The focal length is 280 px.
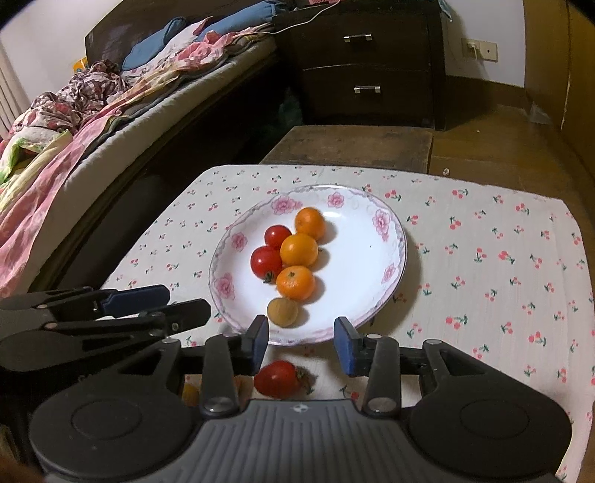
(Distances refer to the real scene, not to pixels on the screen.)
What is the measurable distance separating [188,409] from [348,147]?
0.448m

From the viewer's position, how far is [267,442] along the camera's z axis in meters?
0.046

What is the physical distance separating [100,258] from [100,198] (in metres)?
0.102

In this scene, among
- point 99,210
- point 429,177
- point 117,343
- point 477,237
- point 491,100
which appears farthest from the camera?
point 491,100

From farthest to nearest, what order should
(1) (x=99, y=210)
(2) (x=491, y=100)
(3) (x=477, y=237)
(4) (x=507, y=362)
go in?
(2) (x=491, y=100)
(1) (x=99, y=210)
(3) (x=477, y=237)
(4) (x=507, y=362)

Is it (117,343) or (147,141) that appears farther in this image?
(147,141)

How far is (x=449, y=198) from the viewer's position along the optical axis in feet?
0.920

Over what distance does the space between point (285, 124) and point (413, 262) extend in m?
0.850

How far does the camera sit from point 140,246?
0.381 metres

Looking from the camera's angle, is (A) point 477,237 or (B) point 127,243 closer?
(A) point 477,237

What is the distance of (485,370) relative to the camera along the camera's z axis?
0.063 meters

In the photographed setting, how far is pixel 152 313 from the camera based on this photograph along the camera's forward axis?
0.144 m

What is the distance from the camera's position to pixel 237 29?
0.757 m

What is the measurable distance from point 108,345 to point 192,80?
64.6 cm

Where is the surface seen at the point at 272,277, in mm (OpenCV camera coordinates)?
(-25, 18, 264)

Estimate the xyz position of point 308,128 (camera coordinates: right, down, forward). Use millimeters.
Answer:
(17, -260, 513)

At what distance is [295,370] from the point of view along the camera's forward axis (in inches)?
7.88

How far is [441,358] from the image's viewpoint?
7.5 centimetres

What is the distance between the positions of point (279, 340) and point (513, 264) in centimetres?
23.1

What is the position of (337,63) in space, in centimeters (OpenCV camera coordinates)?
(13.1, -67.7, 78.2)

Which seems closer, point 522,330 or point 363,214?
point 522,330

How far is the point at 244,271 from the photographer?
28.3 centimetres

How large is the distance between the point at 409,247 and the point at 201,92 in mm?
567
